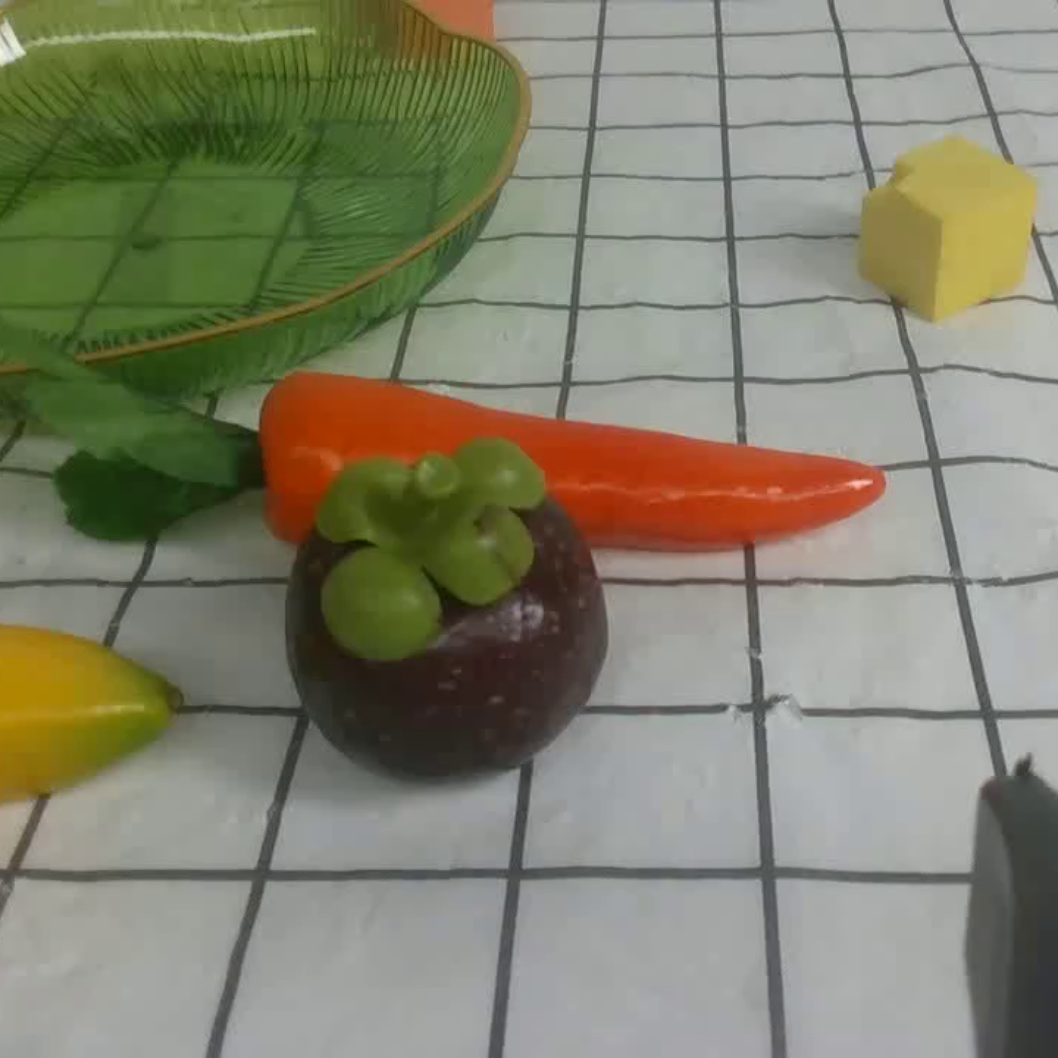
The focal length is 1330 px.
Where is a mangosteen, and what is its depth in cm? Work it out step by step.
Pixel: (447, 607)
Opposite edges: (416, 462), (473, 773)
Size in the image = √((473 - 416)² + (773 - 462)²) = 316 px
Actual size ≈ 6.2 cm
Depth = focal length · actual size / size in the image = 1330 · 6.2 / 316 = 26.1 cm
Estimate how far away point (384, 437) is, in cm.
31.1
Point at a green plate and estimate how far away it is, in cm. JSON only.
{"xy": [174, 181], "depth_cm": 47.4}
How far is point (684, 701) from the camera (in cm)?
29.8
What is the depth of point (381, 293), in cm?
38.0
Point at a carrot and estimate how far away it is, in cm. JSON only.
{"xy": [656, 490], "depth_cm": 31.9}
